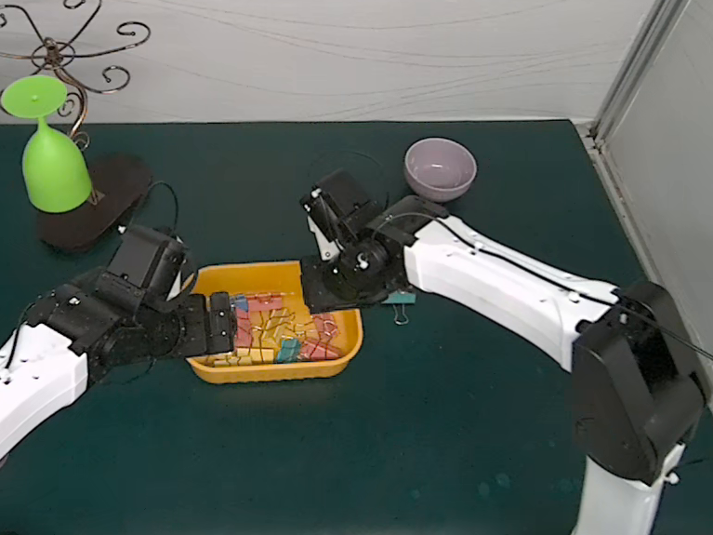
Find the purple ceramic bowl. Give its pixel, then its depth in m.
(439, 168), 1.149 m
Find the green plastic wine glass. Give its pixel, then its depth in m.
(58, 177), 0.870 m
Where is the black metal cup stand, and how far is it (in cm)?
(118, 182), 113.9 cm
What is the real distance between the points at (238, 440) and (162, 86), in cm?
59.1
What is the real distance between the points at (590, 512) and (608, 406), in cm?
18.9
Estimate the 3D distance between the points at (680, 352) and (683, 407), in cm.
4.1
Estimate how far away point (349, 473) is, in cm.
86.0
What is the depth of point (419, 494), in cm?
83.5
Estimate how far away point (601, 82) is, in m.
1.220
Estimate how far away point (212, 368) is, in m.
0.900
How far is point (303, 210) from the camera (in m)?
0.753
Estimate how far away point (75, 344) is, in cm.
54.8
